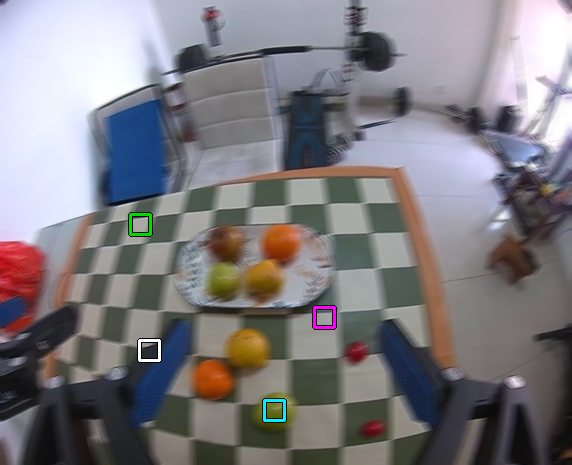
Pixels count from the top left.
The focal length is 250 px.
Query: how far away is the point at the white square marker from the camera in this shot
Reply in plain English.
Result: Along the camera's viewing axis, the point at the white square marker is 0.08 m out.
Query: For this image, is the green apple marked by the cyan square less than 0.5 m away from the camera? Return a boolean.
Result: true
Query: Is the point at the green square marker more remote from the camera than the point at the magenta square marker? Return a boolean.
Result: true
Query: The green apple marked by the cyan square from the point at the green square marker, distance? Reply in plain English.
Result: The 3D distance between the green apple marked by the cyan square and the point at the green square marker comes to 0.49 m.
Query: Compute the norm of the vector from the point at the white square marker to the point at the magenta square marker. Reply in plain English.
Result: The estimated distance from the point at the magenta square marker to the point at the white square marker is 0.34 m.
